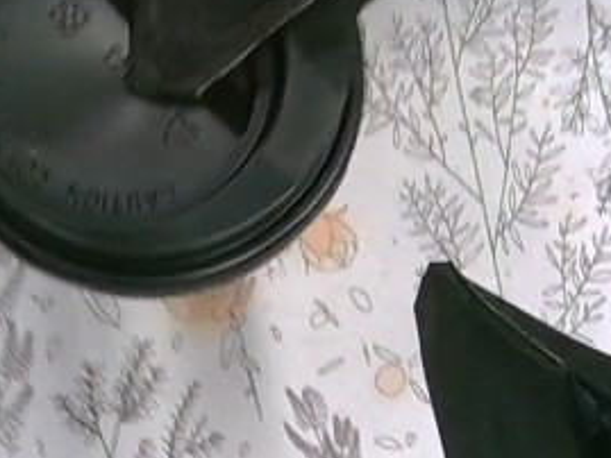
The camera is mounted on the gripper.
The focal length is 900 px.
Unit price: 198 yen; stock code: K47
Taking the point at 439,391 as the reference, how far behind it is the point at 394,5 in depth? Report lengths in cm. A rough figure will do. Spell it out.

Thirteen centimetres.

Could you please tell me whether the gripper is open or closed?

It is open.

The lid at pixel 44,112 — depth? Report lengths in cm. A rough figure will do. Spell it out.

Sixteen centimetres.

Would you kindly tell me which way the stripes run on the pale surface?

The pale surface has no stripes; it is printed with leafy stems and flowers.

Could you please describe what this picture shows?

A round black plastic lid with raised lettering is on a white surface printed with grey plants and peach accents, with dark gripper fingers in view.

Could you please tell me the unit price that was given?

The unit price given is 198 yen.

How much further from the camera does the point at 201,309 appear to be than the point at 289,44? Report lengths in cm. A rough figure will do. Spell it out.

Ten centimetres.

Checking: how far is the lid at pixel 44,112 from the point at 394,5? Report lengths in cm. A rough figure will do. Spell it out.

Fifteen centimetres.

